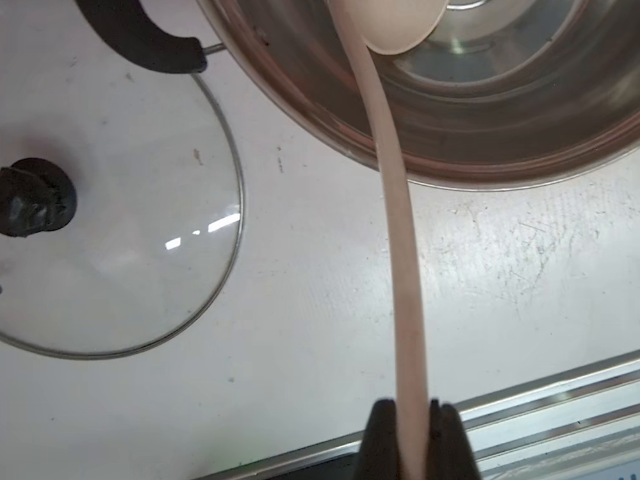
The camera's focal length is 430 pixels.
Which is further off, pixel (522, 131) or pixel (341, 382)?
pixel (341, 382)
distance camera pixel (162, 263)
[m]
0.357
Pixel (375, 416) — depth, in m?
0.092
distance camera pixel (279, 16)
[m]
0.210
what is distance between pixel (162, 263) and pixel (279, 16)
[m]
0.208
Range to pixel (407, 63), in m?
0.275
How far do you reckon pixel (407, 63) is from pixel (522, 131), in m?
0.101
